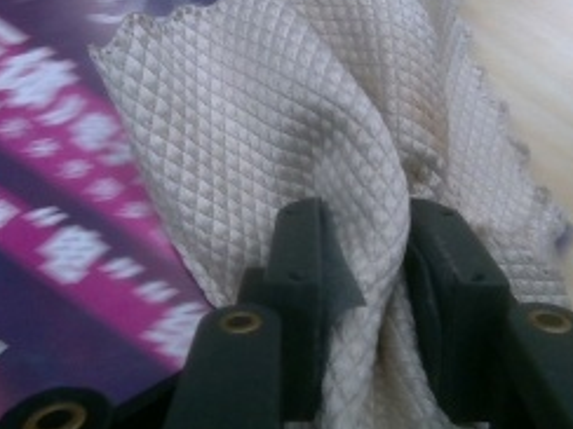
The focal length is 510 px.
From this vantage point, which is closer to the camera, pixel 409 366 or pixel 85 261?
pixel 409 366

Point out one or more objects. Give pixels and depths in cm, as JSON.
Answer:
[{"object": "bunched white cloth", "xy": [325, 125], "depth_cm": 8.9}]

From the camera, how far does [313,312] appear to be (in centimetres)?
6.9

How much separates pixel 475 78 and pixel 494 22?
48 mm

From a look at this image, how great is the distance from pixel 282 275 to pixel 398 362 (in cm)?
2.5

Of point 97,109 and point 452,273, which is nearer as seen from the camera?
point 452,273

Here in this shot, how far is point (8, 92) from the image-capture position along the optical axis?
0.132 meters

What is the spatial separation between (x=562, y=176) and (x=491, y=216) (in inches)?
2.04

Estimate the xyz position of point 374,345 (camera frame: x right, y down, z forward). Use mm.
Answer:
(14, 20, 79)

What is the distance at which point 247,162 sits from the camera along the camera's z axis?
0.310ft

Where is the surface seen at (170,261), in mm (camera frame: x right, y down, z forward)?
(-26, 10, 116)

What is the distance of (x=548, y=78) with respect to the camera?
14.6 centimetres

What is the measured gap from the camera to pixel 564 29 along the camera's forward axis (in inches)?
6.06

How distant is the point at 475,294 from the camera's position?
6.8cm

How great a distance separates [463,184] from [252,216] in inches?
1.68

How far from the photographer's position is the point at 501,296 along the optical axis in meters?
0.068

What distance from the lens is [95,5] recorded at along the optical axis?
14.2 cm

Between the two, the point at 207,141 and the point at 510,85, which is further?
the point at 510,85
